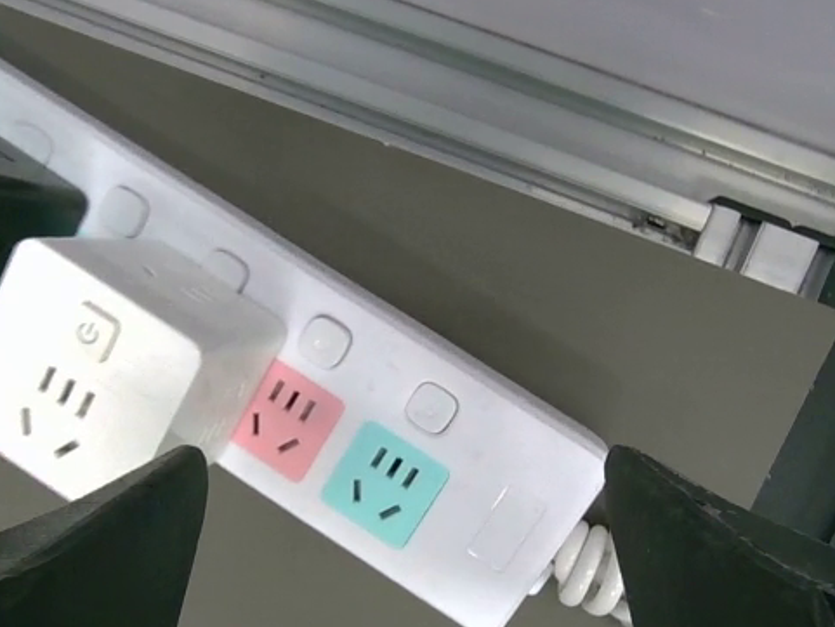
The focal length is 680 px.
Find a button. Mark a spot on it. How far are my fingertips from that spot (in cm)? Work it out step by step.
Where the fingertips would meet: at (404, 457), depth ≈ 14.9 cm
Button: at (431, 410), depth ≈ 22.4 cm
Ahead = object depth − fingertip depth = 22.4 − 14.9 = 7.5 cm
Right of the fingertips ≈ 0.7 cm
Down from the fingertips ≈ -0.5 cm
Distance = √(ahead² + right² + down²) = √(7.5² + 0.7² + (-0.5)²) = 7.5 cm
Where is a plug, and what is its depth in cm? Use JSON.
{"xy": [115, 355], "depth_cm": 17.4}
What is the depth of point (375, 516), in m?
0.23
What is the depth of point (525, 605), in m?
0.26
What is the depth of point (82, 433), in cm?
17.9
